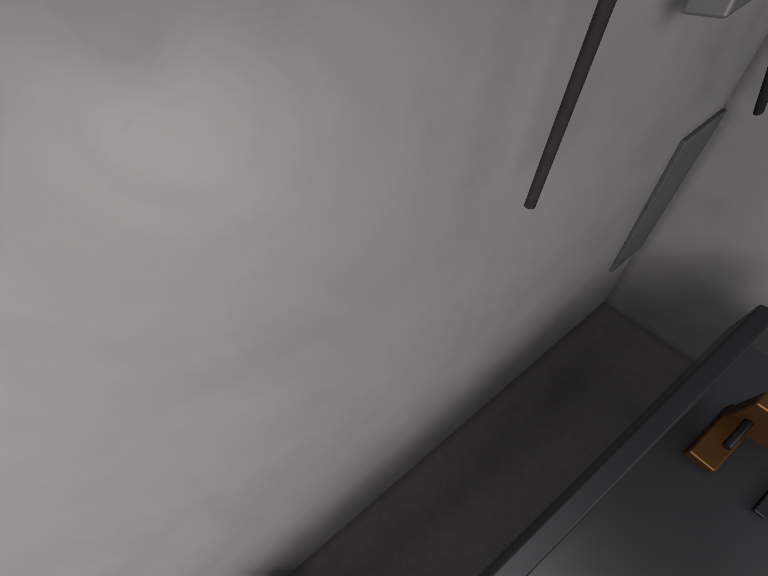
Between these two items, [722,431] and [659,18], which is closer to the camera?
[659,18]

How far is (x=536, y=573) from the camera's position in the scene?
3.446ft

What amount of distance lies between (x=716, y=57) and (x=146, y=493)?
5.958 feet

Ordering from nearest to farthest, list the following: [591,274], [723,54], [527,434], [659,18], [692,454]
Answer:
[659,18] → [723,54] → [692,454] → [591,274] → [527,434]

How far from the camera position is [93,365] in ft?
1.41

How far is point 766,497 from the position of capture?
3.352ft

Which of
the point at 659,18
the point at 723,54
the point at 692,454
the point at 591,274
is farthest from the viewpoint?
the point at 591,274

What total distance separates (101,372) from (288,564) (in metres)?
1.86

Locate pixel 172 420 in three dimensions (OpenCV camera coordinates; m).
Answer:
(-0.369, 0.231, 0.577)

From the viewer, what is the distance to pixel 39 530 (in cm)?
55.5

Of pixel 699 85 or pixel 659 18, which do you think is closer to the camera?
pixel 659 18

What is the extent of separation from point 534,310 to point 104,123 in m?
1.52

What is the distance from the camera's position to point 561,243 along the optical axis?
1.16 meters

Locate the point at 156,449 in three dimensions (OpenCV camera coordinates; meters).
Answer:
(-0.412, 0.292, 0.599)

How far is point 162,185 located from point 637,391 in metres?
2.55

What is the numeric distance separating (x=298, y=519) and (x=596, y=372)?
1.93m

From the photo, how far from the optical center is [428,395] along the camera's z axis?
134.1 centimetres

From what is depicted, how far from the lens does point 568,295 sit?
5.476 ft

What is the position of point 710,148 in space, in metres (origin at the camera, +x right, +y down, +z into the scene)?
(1.341, -0.573, 1.361)

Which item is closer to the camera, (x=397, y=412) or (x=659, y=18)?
(x=659, y=18)

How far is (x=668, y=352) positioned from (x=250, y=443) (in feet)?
8.21

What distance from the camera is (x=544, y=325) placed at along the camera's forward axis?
69.60 inches

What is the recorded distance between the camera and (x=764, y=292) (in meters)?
1.51
